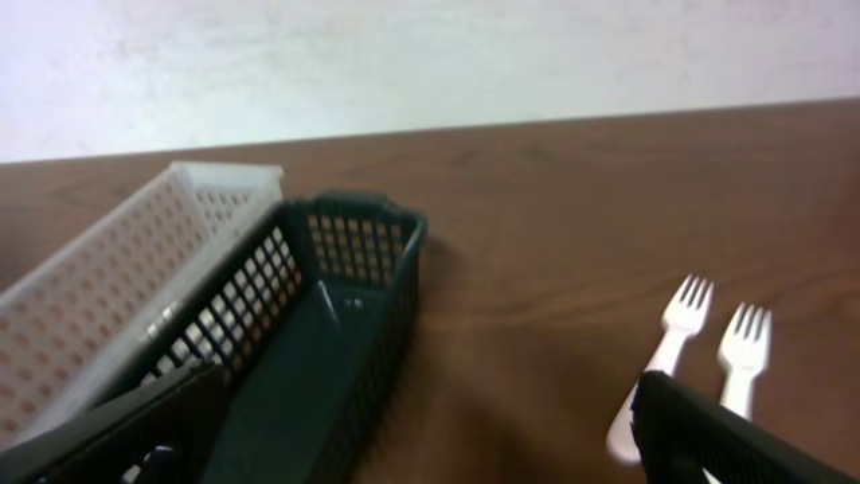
tool tip to the fork at (x=685, y=313), distance please
Reply in plain English.
About 301 millimeters from the fork at (x=685, y=313).
To grab the white basket at (x=82, y=308), do I steer left or right? Reply in plain English.
The answer is left.
how far ahead along the gripper direction is the white basket at (x=82, y=308)
Reply in plain English.
The white basket at (x=82, y=308): 204 millimeters.
From the tips of the fingers, how far is it to the black basket at (x=309, y=295)? Reply in plain English.
301 millimeters away.
